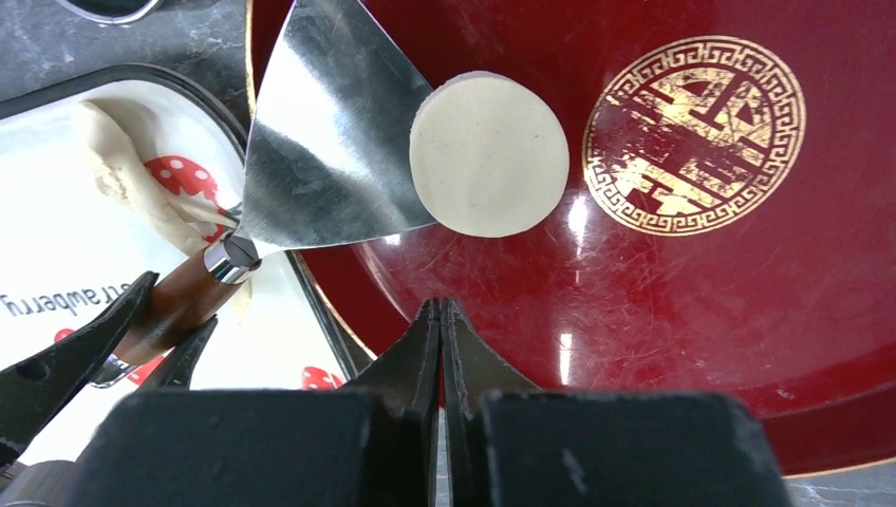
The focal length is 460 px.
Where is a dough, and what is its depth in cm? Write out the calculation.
Pixel: (489, 150)
Edge pixels: (489, 73), (489, 237)
Size in the image = 237 - 73 = 164 px
Actual size ~ 5.1 cm
Distance from the camera = focal length * actual size / size in the image = 460 * 5.1 / 164 = 14.3 cm
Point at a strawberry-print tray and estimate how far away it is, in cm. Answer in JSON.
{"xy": [82, 245], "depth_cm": 24.2}
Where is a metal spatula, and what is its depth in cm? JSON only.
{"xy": [331, 194], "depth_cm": 16.4}
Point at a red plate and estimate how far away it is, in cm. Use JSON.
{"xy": [701, 277], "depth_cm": 18.2}
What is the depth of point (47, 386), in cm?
13.6
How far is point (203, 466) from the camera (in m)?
0.031
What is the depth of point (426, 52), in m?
0.160
